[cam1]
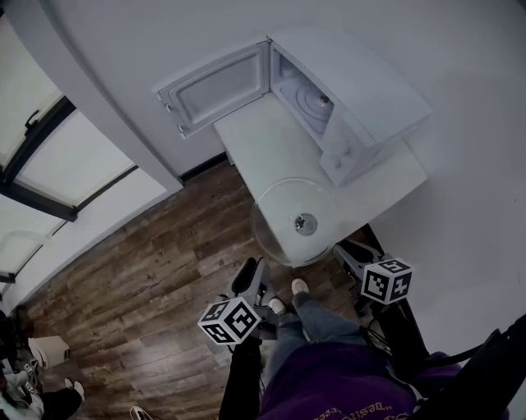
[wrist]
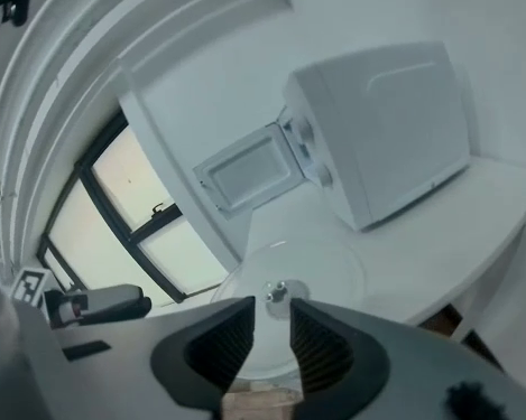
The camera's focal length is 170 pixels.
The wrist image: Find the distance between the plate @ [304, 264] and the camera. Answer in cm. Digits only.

26.5

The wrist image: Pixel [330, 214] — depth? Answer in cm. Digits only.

35.9

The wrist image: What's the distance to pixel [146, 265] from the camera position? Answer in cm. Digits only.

133.4

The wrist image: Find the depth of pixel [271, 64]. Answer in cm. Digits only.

65.9

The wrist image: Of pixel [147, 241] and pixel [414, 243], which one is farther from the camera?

pixel [147, 241]

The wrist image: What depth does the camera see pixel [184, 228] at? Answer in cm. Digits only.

124.1

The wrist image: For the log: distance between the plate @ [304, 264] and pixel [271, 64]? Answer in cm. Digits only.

87.1

